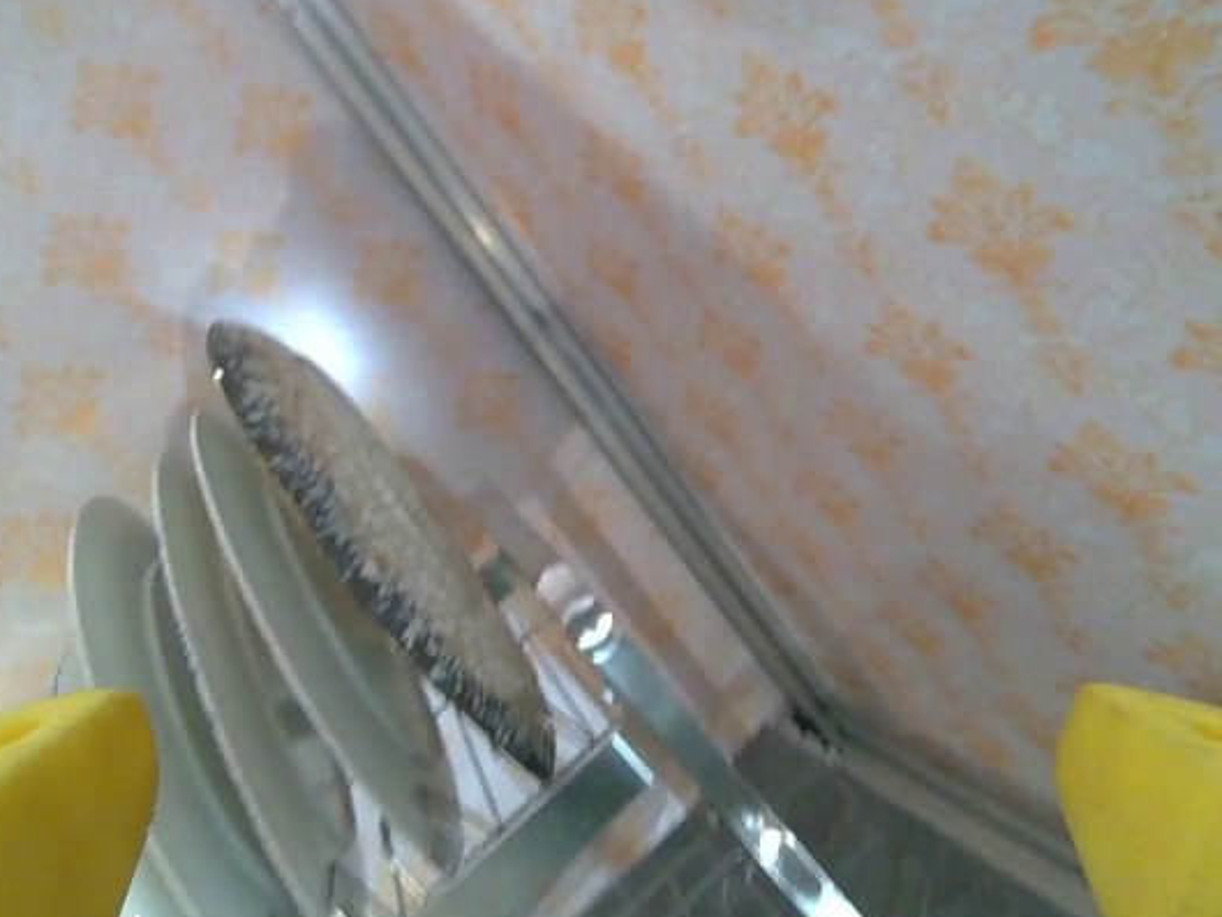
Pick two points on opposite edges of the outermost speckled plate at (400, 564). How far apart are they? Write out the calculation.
Physical span ~ 23.4 cm
Edges: (230, 322), (550, 774)
Span in the image = sqrt((550 - 230)**2 + (774 - 322)**2) = 554 px
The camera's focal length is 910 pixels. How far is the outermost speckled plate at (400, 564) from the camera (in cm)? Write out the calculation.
Distance from the camera = focal length * physical span / span in the image = 910 * 23.4 / 554 = 38.4 cm
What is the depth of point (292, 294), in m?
0.61
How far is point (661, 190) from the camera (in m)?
0.46
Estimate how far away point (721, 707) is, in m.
0.81
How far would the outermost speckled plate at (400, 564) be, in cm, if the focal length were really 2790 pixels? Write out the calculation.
Distance from the camera = focal length * physical span / span in the image = 2790 * 23.4 / 554 = 117.8 cm
